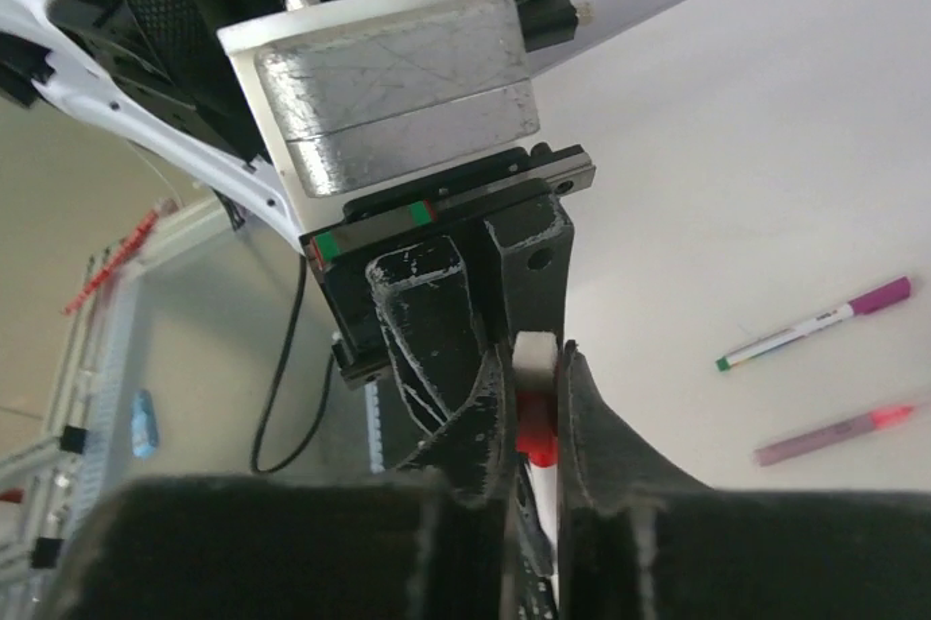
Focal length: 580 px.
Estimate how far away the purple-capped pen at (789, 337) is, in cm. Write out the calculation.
Physical size ~ 14.1 cm
Edges: (720, 368), (911, 284)
Apparent size = sqrt((911 - 720)**2 + (368 - 284)**2) = 209 px
Distance = focal length * physical size / apparent size = 580 * 14.1 / 209 = 39.1 cm
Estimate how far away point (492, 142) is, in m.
0.10
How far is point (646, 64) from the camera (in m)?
0.60
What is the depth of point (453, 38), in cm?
9.1
